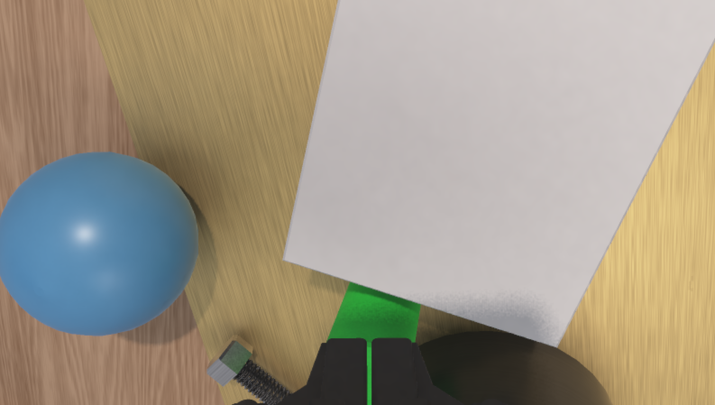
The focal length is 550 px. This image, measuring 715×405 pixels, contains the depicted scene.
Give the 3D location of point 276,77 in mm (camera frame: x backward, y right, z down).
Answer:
(-200, -30, -46)

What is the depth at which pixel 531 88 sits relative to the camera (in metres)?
0.135

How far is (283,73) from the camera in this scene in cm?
19.9

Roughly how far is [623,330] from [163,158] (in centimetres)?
19.5

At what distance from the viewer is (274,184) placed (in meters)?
0.217

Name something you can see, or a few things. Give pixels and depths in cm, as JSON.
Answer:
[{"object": "bolt", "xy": [245, 372], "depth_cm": 24.2}, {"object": "box", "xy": [491, 141], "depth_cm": 14.2}, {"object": "ball", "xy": [96, 243], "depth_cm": 17.1}]

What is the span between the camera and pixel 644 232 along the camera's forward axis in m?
0.196

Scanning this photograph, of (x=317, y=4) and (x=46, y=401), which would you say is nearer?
(x=317, y=4)

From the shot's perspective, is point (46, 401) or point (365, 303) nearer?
point (365, 303)

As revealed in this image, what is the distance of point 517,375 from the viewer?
19.9cm

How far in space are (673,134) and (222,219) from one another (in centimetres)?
17.1

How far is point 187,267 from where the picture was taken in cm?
19.8

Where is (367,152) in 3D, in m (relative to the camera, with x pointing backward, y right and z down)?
(-0.149, 0.003, -0.014)

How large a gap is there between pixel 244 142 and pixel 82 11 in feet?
0.252

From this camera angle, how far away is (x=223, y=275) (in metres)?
0.239

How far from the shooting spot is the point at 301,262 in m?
0.167

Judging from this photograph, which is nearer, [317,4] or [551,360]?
[317,4]

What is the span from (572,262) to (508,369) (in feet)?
0.228
